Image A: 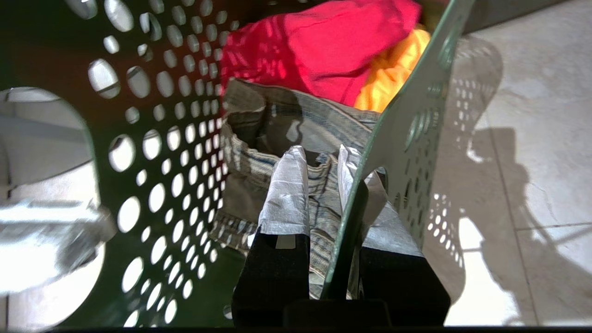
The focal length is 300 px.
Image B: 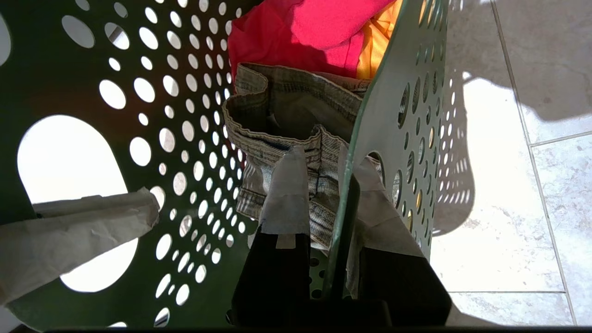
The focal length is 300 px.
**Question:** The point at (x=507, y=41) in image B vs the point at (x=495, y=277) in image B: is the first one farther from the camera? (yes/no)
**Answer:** No.

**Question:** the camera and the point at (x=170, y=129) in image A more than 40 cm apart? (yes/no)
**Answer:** No.

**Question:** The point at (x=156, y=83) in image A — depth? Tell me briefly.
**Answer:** The camera is separated from the point at (x=156, y=83) in image A by 17.7 cm.

